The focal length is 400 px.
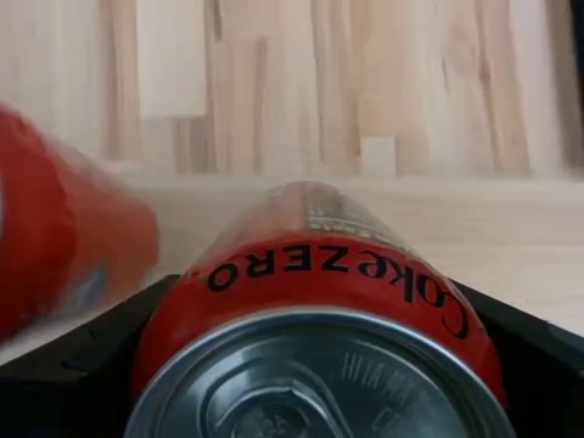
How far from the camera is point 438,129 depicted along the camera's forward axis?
0.867ft

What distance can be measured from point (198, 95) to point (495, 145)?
0.20 metres

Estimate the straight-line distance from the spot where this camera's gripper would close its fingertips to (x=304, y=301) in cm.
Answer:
4.9

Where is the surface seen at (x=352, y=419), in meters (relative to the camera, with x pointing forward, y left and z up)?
(0.064, -0.010, -0.032)

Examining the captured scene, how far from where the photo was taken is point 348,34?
0.26m

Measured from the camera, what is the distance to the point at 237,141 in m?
0.25

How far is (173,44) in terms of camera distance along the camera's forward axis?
0.25m

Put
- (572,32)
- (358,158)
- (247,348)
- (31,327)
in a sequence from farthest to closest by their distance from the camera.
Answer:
(572,32), (358,158), (31,327), (247,348)

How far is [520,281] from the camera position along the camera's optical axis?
0.22 meters

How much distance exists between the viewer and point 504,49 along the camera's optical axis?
27.6 centimetres

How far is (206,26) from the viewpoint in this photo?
25.2cm

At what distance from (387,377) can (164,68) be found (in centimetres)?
23.9

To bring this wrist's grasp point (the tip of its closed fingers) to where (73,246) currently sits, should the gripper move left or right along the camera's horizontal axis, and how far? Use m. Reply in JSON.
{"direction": "left", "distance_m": 0.056}

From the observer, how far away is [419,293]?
68mm

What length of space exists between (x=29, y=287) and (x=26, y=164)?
26mm

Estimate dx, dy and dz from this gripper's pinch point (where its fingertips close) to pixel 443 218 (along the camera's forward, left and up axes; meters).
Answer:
(0.106, -0.077, 0.020)

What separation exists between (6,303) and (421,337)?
81mm

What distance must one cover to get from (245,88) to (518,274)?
19.3 centimetres

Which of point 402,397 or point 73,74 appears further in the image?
point 73,74

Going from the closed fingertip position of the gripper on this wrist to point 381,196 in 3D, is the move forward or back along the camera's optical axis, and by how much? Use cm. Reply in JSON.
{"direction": "forward", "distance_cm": 10.3}

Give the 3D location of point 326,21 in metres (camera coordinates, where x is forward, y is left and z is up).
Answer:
(0.262, -0.023, 0.131)

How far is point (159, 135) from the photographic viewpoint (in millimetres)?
241

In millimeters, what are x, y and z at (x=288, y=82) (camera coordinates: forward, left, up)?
(255, 2, 88)

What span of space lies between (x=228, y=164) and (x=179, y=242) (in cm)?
6.9

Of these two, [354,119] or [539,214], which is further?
[354,119]

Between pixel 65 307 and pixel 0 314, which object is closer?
pixel 0 314

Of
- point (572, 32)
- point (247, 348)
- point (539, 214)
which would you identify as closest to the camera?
point (247, 348)
